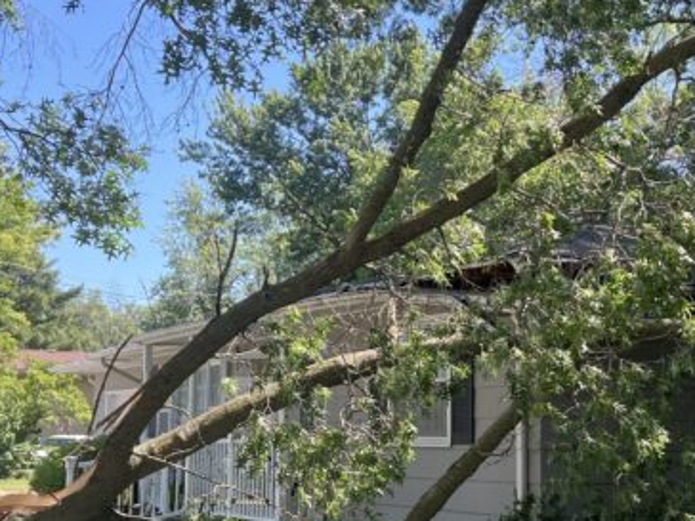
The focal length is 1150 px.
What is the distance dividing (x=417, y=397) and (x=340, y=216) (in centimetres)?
327

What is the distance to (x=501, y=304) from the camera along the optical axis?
702 centimetres

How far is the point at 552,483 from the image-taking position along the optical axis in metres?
8.16

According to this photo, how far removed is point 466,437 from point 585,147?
15.8 feet

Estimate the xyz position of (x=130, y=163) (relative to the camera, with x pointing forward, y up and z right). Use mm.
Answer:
(9673, 795, -1769)

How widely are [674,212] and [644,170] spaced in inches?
29.2

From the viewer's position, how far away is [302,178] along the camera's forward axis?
28.6 metres

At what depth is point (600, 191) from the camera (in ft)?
24.0

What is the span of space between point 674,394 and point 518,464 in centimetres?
193

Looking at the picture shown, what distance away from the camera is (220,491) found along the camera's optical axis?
8.49 metres

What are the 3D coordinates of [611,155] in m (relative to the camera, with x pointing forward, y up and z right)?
(7.12, 0.66, 1.66)

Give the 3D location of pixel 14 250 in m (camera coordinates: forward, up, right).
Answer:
(31.53, 0.23, -8.85)

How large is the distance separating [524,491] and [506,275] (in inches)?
84.2

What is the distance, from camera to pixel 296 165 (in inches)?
1125

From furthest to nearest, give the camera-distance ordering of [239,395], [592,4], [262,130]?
1. [262,130]
2. [239,395]
3. [592,4]

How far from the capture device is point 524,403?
682 cm

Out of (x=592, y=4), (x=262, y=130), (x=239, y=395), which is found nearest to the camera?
(x=592, y=4)

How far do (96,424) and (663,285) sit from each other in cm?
786

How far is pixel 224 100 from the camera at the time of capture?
30.0 ft

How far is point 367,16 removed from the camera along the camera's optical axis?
963 cm

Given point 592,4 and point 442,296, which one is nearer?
point 592,4

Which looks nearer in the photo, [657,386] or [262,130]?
[657,386]
